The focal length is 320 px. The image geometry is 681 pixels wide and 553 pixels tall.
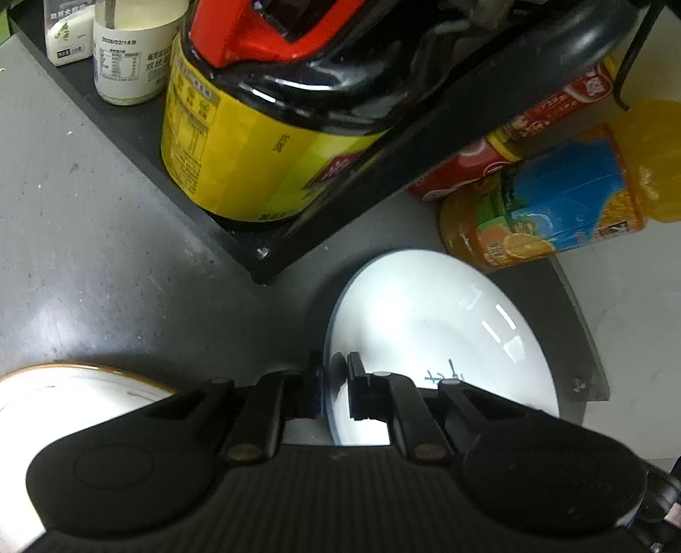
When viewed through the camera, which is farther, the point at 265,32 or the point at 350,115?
the point at 350,115

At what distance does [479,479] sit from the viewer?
0.049 meters

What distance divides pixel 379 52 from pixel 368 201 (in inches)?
1.78

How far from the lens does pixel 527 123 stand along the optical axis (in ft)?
0.514

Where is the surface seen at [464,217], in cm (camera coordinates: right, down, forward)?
(9.9, -5.4, 22.9)

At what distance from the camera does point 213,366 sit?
0.503ft

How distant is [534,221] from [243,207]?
0.183 metres

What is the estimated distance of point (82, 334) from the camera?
0.394 feet

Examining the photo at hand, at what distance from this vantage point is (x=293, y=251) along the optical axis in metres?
0.126

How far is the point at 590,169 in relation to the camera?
137 mm

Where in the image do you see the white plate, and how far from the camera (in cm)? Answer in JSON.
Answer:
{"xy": [439, 340], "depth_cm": 21.5}

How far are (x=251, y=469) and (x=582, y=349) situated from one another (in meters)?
0.464

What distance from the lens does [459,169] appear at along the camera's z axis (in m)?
0.206

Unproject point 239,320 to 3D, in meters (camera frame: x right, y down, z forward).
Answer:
(-0.053, 0.019, 0.165)

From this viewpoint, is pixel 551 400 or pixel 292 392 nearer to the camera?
pixel 292 392

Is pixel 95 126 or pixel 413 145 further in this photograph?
pixel 95 126

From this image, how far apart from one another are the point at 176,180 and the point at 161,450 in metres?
0.119

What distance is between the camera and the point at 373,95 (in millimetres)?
81
